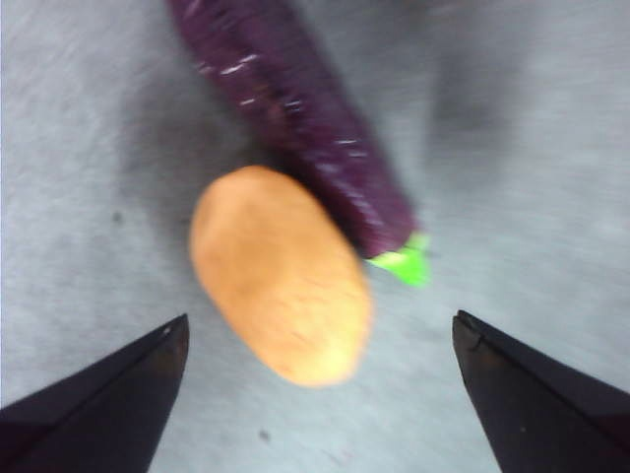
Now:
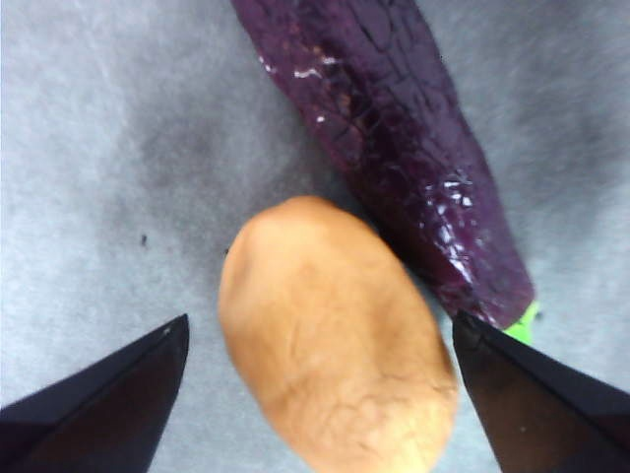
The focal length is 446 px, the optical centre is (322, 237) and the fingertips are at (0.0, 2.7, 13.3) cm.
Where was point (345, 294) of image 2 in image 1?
[278, 226]
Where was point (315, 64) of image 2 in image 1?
[240, 62]
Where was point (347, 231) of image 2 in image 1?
[280, 184]
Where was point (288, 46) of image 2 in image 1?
[220, 51]
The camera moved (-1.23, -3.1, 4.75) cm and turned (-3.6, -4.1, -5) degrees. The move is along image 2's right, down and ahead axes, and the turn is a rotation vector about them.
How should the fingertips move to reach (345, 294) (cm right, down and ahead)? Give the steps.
Same point in image 1: (278, 226)
Lens distortion: small
Without the rotation = (278, 226) rotated by (3.6, 4.1, 5) degrees = (312, 196)
Disparity in y = 196 - 294 = -98 px
Pixels from centre = 196 - 237 = -41 px
Depth = (focal length · move down - pixels from centre · move ahead) / disparity = (446 · (-3.1) - (-41) · 4.75) / (-98) = (-1382.6 - (-194.75)) / (-98) = -1187.85 / (-98) = 12.1 cm
Right of the camera = (x - centre x) · depth / focal length = (345 - 322) · 12.1 / 446 = 0.6 cm
Down from the camera = (y - centre y) · depth / focal length = (294 - 237) · 12.1 / 446 = 1.5 cm
Offset = (right, down, depth) - fingertips = (0.6, 1.5, 12.1) - (0.0, 2.7, 13.3) = (0.6, -1.2, -1.2) cm
Between the fingers? maybe
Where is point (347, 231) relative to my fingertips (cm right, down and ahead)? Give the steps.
Same point in image 1: (280, 184)
Lens distortion: small
Without the rotation = (280, 184) rotated by (3.6, 4.1, 5) degrees = (318, 154)
Disparity in y = 154 - 231 = -77 px
Pixels from centre = 154 - 237 = -83 px
Depth = (focal length · move down - pixels from centre · move ahead) / disparity = (446 · (-3.1) - (-83) · 4.75) / (-77) = (-1382.6 - (-394.25)) / (-77) = -988.35 / (-77) = 12.8 cm
Right of the camera = (x - centre x) · depth / focal length = (347 - 322) · 12.8 / 446 = 0.7 cm
Down from the camera = (y - centre y) · depth / focal length = (231 - 237) · 12.8 / 446 = -0.2 cm
Offset = (right, down, depth) - fingertips = (0.7, -0.2, 12.8) - (0.0, 2.7, 13.3) = (0.7, -2.9, -0.5) cm
Between the fingers? no
